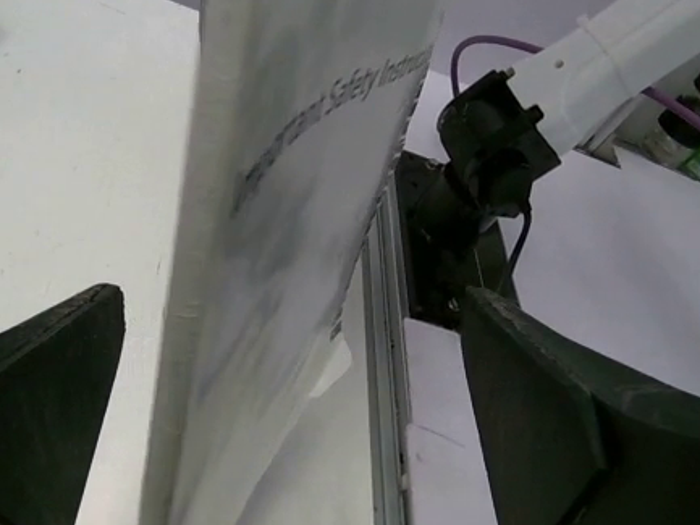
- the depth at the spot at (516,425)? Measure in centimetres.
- About 11.0 cm.
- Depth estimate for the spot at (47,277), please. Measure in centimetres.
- The spot at (47,277) sits about 38.3 cm away.
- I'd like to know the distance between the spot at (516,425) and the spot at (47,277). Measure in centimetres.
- Looks like 34.9 cm.
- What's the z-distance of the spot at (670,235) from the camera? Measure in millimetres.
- About 794 mm.
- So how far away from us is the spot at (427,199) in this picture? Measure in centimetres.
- Its depth is about 55.1 cm.
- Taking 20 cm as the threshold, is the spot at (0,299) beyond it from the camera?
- yes
